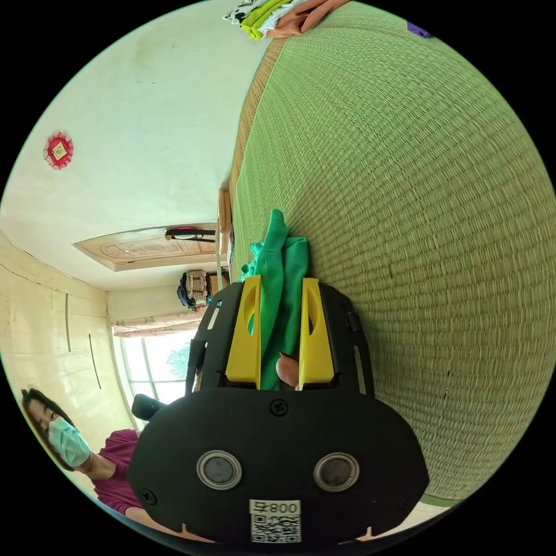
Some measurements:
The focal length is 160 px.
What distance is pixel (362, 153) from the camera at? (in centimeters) About 9.7cm.
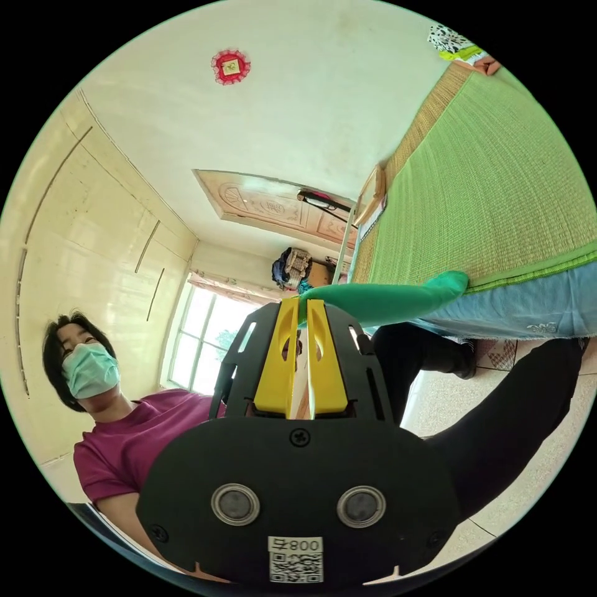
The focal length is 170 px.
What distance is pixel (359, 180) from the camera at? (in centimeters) About 114.9cm.
